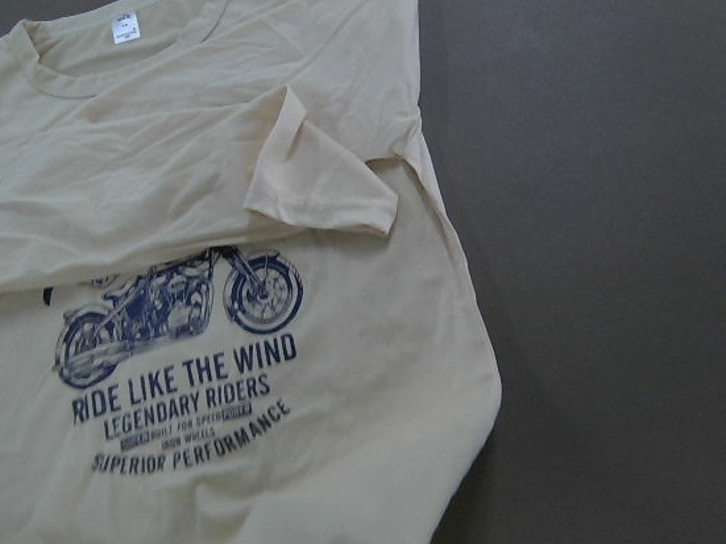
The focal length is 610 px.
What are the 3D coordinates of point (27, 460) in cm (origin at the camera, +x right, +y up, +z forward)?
(-21.1, -11.8, 38.3)

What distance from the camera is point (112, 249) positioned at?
41.8 cm

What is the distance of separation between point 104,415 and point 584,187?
0.328 metres

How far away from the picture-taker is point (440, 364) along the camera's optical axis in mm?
352

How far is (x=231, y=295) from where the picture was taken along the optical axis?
388 mm

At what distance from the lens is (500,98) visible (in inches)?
15.72

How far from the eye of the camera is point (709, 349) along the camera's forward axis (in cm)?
33.1

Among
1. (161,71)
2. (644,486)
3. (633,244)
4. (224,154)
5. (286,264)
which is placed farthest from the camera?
(161,71)

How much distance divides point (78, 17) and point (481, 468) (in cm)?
45.6

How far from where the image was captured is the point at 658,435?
0.325 meters

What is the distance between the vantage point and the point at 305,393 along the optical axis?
0.358 meters

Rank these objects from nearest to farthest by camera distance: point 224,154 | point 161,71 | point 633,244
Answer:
point 633,244 < point 224,154 < point 161,71

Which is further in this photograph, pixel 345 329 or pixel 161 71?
pixel 161 71

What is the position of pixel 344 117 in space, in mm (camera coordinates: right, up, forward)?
(-12, 104, 411)

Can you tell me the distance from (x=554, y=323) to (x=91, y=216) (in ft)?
1.046

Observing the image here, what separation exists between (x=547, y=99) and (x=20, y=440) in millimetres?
402

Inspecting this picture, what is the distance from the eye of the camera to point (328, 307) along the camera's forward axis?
1.226 feet

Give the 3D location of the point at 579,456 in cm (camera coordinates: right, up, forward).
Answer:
(11.7, -10.0, 33.0)

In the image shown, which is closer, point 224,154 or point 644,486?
point 644,486

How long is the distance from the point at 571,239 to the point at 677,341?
81mm

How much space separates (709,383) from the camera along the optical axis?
32.7 centimetres

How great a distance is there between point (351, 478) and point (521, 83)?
0.269 meters

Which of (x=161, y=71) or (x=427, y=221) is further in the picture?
(x=161, y=71)
